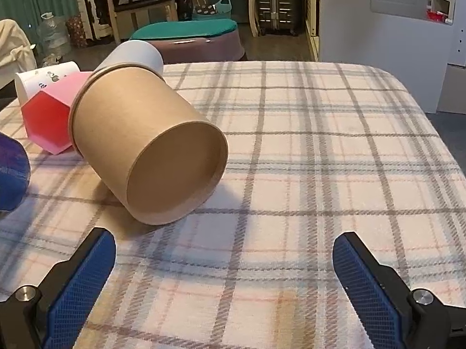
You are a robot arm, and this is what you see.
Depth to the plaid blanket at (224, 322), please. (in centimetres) 13.2
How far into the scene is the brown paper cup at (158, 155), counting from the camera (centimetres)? 15.6
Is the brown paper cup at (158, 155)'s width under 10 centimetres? Yes.
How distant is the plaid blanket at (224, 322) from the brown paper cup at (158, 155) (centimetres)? 9.3
